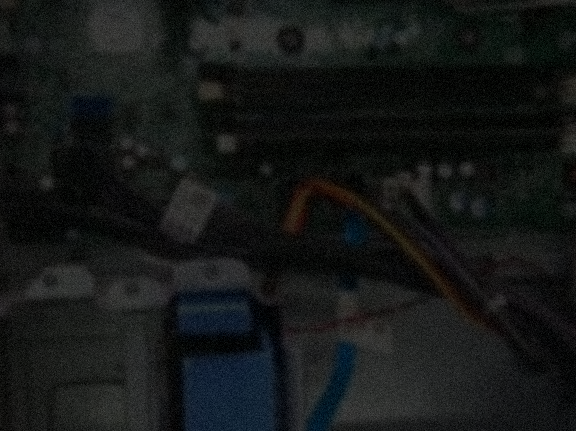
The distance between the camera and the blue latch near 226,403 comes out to 17.0 centimetres.
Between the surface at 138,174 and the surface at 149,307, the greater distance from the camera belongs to the surface at 138,174.
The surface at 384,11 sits 33.2 centimetres from the camera.
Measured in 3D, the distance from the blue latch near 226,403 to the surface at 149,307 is 2.8 centimetres.
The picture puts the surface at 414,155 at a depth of 32.3 centimetres.
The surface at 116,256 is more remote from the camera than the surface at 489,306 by 5.0 centimetres.
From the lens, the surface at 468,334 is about 34.7 centimetres away.
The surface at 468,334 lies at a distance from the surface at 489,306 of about 8.3 centimetres.
